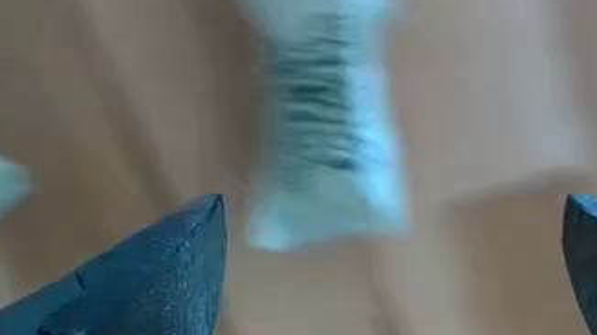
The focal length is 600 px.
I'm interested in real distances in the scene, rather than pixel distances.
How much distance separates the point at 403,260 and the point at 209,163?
50 millimetres

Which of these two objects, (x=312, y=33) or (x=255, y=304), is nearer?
(x=312, y=33)

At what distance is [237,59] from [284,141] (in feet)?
0.065

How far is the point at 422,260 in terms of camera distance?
0.141 metres

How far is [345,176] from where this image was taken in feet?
0.408

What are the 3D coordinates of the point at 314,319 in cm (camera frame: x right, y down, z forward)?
(0.4, 3.6, 14.7)

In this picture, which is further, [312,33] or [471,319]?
[471,319]

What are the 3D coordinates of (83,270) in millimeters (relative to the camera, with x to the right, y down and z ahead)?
(-27, 13, 80)

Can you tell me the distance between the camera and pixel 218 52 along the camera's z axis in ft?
0.409

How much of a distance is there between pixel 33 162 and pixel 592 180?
0.409 feet

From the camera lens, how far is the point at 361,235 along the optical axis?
0.455 feet

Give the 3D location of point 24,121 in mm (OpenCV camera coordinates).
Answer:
(-58, -10, 131)

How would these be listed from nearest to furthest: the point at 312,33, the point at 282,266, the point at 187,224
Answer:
1. the point at 187,224
2. the point at 312,33
3. the point at 282,266

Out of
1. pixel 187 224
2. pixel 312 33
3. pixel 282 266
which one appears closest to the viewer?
pixel 187 224

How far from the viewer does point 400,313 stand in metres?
0.146

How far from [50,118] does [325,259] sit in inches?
2.67

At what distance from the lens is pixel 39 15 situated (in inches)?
4.84

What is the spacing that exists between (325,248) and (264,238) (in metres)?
0.015

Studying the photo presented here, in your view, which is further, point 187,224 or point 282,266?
point 282,266

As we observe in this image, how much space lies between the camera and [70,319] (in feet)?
0.221

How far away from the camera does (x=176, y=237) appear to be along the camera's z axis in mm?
90

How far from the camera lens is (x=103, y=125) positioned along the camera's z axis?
0.429 ft
